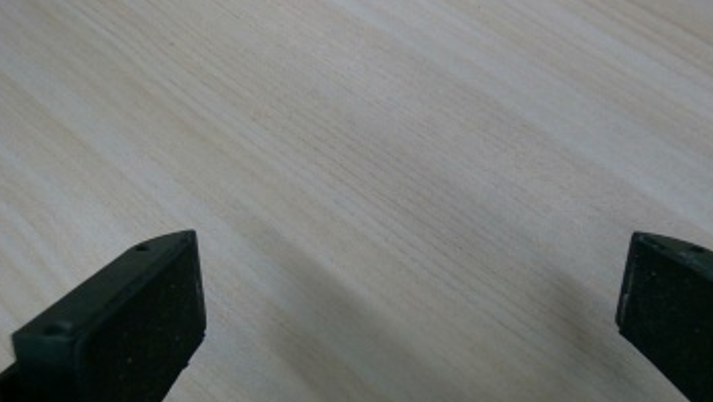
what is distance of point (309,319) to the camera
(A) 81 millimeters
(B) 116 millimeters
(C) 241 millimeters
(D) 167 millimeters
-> (B) 116 millimeters
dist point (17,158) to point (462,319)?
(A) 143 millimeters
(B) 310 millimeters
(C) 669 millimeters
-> (A) 143 millimeters
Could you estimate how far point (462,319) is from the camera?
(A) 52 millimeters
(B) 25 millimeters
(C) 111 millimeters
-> (C) 111 millimeters
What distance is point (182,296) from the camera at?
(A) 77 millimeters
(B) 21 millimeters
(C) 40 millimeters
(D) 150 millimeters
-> (A) 77 millimeters
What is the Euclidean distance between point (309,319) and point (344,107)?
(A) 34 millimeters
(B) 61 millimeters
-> (B) 61 millimeters
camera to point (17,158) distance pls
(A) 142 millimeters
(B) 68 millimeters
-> (A) 142 millimeters
